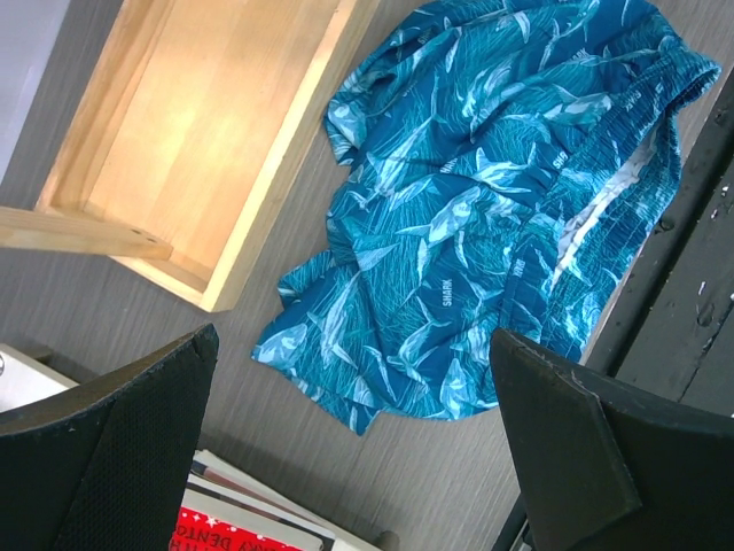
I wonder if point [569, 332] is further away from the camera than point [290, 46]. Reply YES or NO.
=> NO
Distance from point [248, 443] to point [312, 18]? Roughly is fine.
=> 18 inches
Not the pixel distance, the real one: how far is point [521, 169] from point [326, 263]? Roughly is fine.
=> 8 inches
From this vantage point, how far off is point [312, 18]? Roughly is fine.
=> 19 inches
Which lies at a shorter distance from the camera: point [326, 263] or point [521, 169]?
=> Point [521, 169]
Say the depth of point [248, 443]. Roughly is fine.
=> 20 inches
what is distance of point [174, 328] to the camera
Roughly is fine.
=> 20 inches
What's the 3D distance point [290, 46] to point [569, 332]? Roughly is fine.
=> 16 inches
